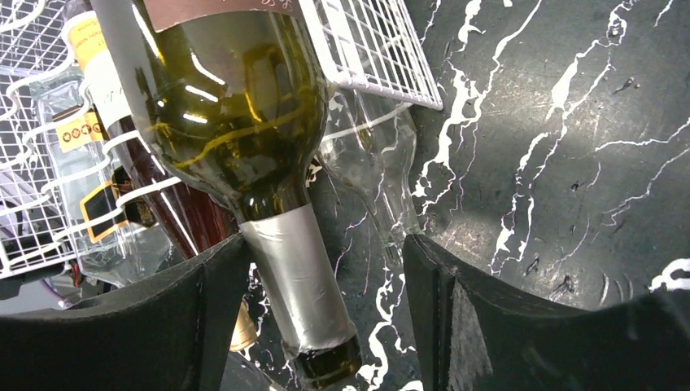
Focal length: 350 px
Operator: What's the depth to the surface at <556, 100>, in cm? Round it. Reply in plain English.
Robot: In this image, the depth of the surface at <556, 100> is roughly 21 cm.
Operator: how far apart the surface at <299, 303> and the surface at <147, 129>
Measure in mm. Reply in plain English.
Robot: The actual distance between the surface at <299, 303> and the surface at <147, 129> is close to 82 mm.
